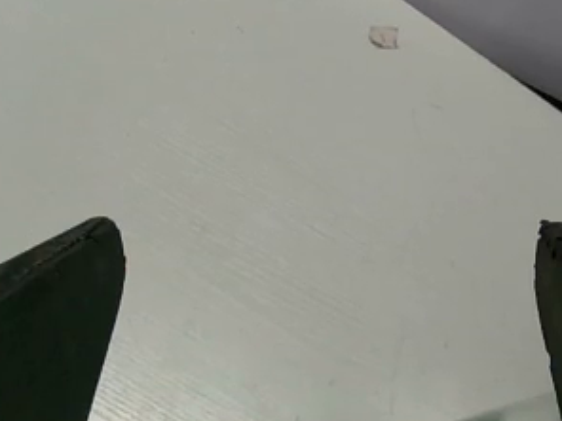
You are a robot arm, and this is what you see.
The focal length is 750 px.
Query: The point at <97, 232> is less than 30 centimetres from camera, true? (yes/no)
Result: yes
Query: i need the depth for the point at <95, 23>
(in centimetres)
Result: 48.7 centimetres
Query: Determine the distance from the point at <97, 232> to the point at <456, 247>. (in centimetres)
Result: 42.1 centimetres
